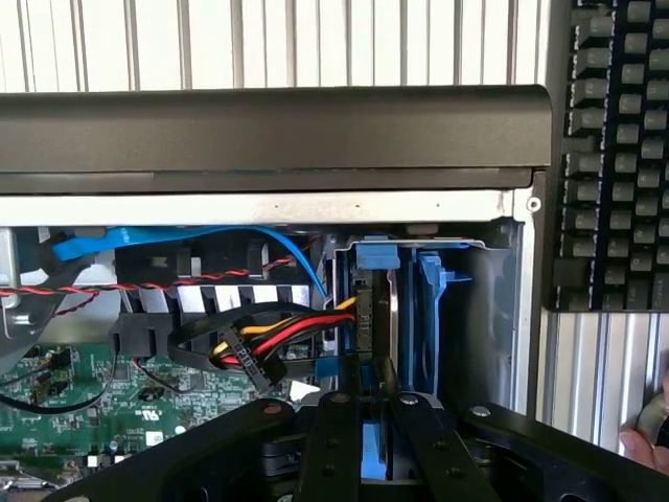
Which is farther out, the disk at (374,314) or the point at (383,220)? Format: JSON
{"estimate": "disk at (374,314)"}
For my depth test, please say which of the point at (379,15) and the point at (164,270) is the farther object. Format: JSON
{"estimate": "point at (379,15)"}
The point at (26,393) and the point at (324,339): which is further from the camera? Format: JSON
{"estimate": "point at (26,393)"}
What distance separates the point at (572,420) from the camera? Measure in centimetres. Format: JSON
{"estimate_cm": 33.5}
